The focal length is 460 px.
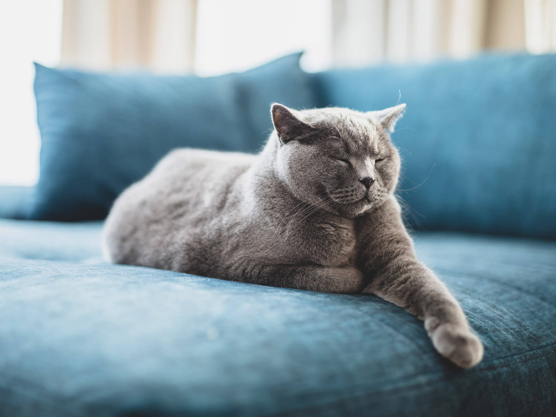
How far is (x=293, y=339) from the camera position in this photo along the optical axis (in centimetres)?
60

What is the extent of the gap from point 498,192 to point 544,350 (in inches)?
35.3

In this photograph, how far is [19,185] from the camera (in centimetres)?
197

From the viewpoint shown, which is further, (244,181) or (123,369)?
(244,181)

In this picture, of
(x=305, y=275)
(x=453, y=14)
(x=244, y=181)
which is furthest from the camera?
(x=453, y=14)

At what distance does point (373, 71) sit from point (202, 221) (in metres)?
1.17

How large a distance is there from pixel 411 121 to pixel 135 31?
1.48 metres

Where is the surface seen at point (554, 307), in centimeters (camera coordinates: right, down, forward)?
(60, 21, 101)

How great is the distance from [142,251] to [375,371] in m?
0.72

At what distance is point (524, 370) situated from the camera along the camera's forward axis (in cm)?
79

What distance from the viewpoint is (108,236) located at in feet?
4.12

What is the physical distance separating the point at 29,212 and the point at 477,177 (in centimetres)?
163

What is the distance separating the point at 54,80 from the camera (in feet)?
5.48

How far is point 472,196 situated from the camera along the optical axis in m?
1.69

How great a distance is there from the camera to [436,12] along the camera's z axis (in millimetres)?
3095

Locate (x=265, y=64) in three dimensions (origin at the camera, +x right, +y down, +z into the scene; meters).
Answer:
(-0.05, -0.62, 1.99)

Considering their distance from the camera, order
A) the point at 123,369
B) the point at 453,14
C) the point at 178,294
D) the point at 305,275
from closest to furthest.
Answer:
the point at 123,369 → the point at 178,294 → the point at 305,275 → the point at 453,14

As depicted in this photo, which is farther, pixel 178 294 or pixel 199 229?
pixel 199 229

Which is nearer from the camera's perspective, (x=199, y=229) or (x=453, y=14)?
(x=199, y=229)

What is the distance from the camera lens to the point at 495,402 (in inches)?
27.8

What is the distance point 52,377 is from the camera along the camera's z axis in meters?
0.52

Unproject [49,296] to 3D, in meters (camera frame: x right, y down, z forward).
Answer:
(-0.34, 0.13, 0.69)

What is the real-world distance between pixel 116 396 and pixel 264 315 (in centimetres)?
24
